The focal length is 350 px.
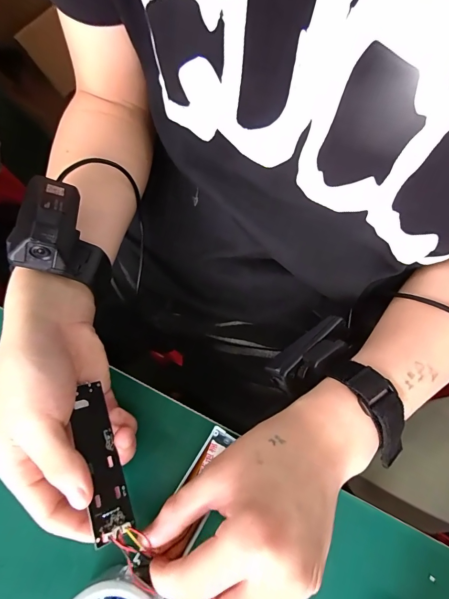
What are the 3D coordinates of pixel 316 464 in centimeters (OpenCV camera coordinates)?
(5.3, 9.5, 19.9)

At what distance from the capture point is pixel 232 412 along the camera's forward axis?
13.66 inches

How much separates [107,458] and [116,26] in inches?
11.58

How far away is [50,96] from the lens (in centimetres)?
113.3

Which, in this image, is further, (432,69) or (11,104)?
(11,104)

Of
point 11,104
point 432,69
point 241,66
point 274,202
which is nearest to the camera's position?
point 432,69

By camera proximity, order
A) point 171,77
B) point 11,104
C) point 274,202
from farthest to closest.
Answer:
1. point 11,104
2. point 274,202
3. point 171,77

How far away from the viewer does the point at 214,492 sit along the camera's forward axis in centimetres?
19.2

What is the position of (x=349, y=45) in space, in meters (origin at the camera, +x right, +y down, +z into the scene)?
(0.068, -0.138, 0.188)

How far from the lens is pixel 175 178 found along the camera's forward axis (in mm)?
358

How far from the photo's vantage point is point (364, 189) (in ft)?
0.867

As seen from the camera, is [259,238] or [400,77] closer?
[400,77]

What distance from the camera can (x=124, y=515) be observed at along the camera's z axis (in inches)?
8.02

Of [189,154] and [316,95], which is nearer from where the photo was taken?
[316,95]

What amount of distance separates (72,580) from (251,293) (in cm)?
25.4

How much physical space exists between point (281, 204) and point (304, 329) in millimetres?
127

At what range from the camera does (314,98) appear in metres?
0.226

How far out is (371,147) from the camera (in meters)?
0.234

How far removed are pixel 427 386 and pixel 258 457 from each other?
5.09 inches

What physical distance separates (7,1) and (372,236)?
123.0 centimetres

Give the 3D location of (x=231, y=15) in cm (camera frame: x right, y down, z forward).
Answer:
(0.4, -16.1, 19.5)

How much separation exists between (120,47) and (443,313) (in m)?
0.309

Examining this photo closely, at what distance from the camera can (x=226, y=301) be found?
13.64 inches
